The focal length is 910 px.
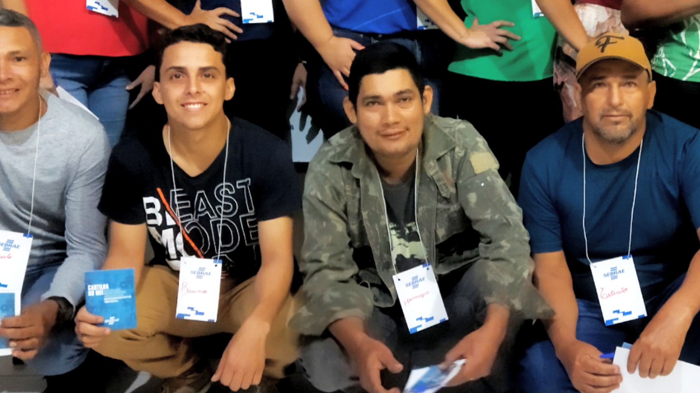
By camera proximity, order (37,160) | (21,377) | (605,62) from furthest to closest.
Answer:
(21,377) → (37,160) → (605,62)

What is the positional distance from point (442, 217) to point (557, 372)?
49 centimetres

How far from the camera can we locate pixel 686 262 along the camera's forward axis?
2.35 m

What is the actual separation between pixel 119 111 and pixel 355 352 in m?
1.30

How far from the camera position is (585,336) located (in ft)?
7.57

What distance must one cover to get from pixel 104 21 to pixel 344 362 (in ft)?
4.50

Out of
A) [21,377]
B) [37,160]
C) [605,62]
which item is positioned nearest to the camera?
[605,62]

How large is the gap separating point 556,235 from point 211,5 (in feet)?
4.47

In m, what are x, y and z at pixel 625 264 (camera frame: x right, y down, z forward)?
(0.68, 0.17, 2.20)

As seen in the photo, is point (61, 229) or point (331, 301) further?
point (61, 229)

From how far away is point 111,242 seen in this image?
2576mm

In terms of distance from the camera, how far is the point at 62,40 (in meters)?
2.98

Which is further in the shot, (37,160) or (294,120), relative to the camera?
(294,120)

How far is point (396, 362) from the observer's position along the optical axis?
2200 millimetres

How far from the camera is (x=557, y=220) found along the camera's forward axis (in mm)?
2318

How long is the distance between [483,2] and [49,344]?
1508 millimetres

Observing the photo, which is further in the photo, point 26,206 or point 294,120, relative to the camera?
point 294,120

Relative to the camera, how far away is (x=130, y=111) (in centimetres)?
314

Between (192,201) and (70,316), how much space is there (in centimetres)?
41

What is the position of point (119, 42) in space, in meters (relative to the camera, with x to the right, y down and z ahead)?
(-0.72, -0.50, 3.02)

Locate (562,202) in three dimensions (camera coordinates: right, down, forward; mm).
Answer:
(549, 18, 2313)

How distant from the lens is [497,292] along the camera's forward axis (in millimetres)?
2204

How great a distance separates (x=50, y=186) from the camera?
8.62 feet
